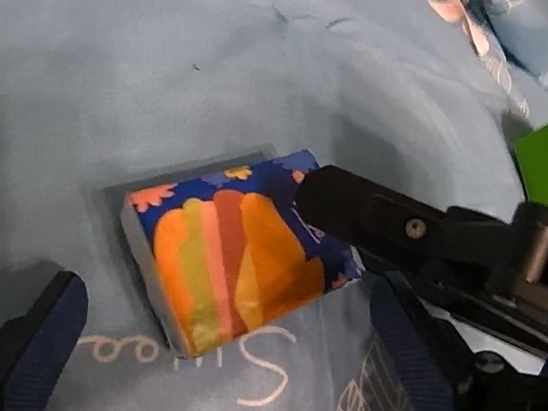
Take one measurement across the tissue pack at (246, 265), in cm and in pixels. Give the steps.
Actual size: about 5.1 cm
Opposite edges: (209, 174), (269, 321)
Size in the image = sqrt((269 - 209)^2 + (321 - 174)^2) = 159 px
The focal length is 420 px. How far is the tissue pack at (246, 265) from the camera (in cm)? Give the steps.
Distance = focal length * actual size / size in the image = 420 * 5.1 / 159 = 13.5 cm
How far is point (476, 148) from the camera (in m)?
0.27
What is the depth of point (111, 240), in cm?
13.7
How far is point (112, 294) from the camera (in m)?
0.13
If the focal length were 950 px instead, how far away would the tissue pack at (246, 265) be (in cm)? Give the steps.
Distance = focal length * actual size / size in the image = 950 * 5.1 / 159 = 30.5 cm
